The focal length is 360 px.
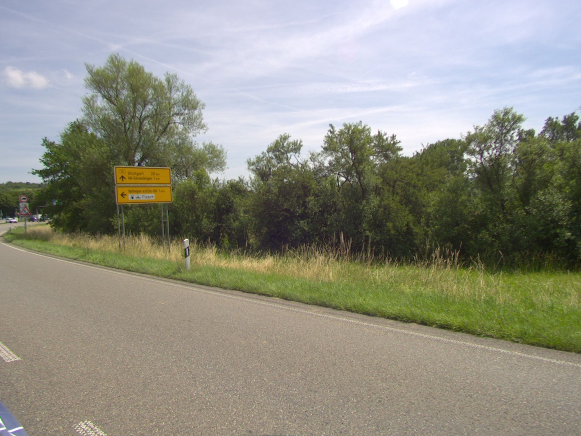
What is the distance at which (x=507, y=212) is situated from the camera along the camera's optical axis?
51.3 ft

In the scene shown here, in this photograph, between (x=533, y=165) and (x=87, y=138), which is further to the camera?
(x=87, y=138)

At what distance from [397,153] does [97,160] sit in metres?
21.2

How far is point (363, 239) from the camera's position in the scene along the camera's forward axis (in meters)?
16.9

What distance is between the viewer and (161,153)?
1199 inches

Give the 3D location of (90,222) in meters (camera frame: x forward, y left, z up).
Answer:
(36.65, 20.76, -0.47)

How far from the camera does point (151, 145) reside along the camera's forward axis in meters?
30.9

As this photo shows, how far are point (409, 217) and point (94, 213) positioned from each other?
27969 millimetres

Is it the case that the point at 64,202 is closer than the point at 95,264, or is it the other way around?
the point at 95,264

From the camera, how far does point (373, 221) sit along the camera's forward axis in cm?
1785

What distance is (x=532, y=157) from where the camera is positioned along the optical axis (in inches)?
541

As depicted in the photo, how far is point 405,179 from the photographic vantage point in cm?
1708

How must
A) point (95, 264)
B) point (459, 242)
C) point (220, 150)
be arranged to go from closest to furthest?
1. point (95, 264)
2. point (459, 242)
3. point (220, 150)

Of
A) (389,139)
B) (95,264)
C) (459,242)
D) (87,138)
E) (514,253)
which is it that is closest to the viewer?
(95,264)

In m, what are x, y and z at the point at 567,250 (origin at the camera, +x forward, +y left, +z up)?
(13.57, -9.99, -1.16)

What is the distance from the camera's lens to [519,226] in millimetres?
14102

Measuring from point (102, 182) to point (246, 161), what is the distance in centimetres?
1434

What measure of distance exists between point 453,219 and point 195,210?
579 inches

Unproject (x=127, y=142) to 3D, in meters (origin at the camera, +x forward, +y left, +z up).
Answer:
(28.76, 13.25, 5.90)

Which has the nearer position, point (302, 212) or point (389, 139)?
point (302, 212)

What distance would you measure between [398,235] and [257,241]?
299 inches

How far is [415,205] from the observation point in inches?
661

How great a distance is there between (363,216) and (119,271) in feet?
37.2
